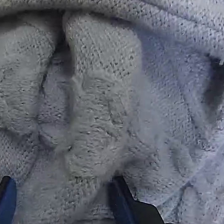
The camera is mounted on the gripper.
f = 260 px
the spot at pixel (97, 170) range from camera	10.0 cm.
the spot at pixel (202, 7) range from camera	10.6 cm.
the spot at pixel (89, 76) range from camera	10.5 cm.
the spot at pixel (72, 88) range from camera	10.8 cm.
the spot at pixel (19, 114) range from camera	11.2 cm.
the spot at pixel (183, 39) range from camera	11.1 cm.
